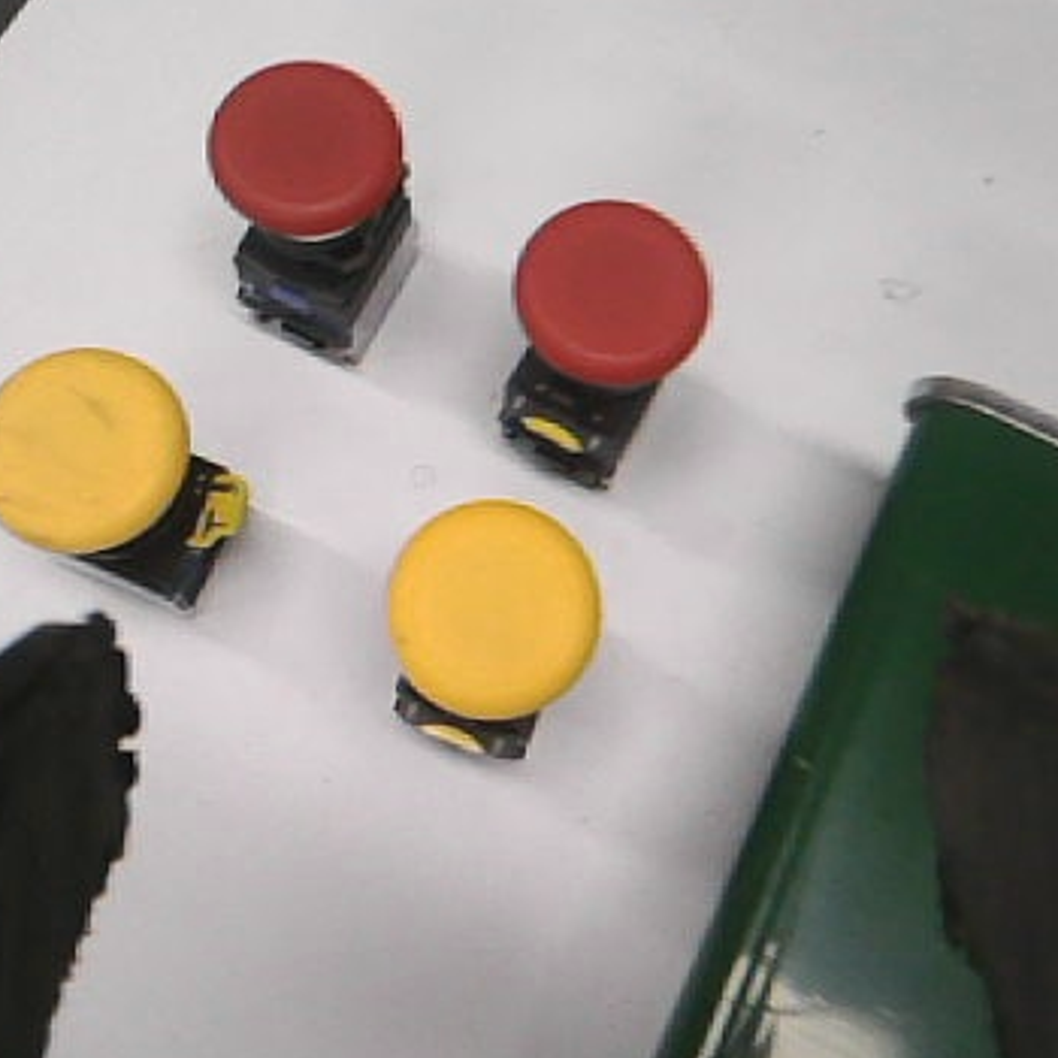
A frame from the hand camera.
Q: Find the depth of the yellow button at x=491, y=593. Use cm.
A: Maybe 25.9 centimetres.
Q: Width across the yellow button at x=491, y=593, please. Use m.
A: I'd say 0.036 metres.
